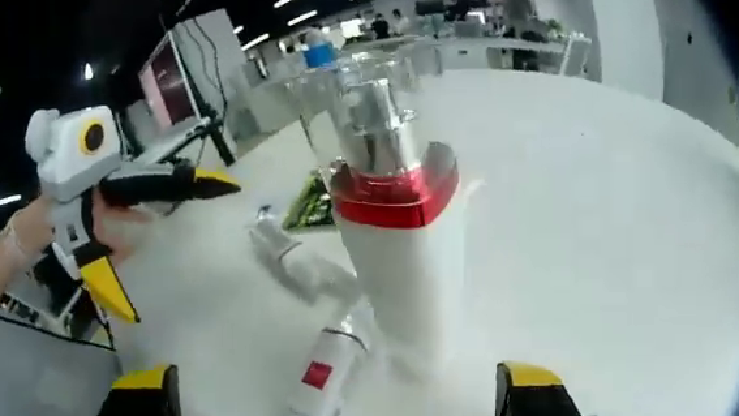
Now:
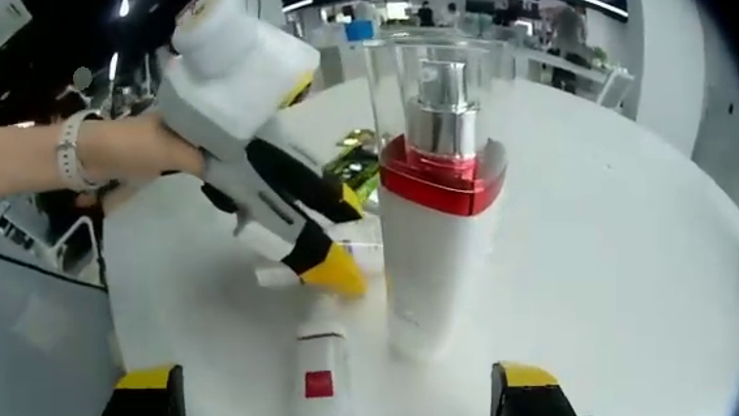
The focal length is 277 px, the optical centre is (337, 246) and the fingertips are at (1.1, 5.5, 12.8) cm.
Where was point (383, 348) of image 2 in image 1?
[387, 367]
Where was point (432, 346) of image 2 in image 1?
[429, 355]
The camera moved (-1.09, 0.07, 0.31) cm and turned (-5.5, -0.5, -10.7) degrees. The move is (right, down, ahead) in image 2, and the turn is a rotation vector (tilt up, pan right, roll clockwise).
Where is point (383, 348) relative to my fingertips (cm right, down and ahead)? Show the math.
Match in image 1: (387, 367)
Lens distortion: too large to triangulate
Estimated depth ≈ 16.9 cm
Right of the camera ≈ 3.0 cm
Down from the camera ≈ 6.6 cm
Offset = (right, down, depth) - fingertips = (3.0, 6.6, 16.9) - (1.1, 5.5, 12.8) = (1.9, 1.1, 4.1) cm
Would closing now pinch that exact spot? no
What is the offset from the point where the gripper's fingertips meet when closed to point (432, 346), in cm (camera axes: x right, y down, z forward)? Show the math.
Match in image 1: (429, 355)
Lens distortion: small
Without the rotation = (429, 355) rotated by (5.5, 0.5, 10.7) degrees = (410, 340)
Disparity in x = 410 - 432 = -22 px
Pixels from centre = 410 - 337 = 73 px
Depth = (focal length · move right - pixels from centre · move ahead) / disparity = (277 · (-1.09) - 73 · 0.31) / (-22) = (-301.93 - 22.63) / (-22) = -324.56 / (-22) = 14.8 cm
Right of the camera ≈ 5.5 cm
Down from the camera ≈ 5.8 cm
Offset = (right, down, depth) - fingertips = (5.5, 5.8, 14.8) - (1.1, 5.5, 12.8) = (4.4, 0.3, 2.0) cm
Would closing now pinch that exact spot? no
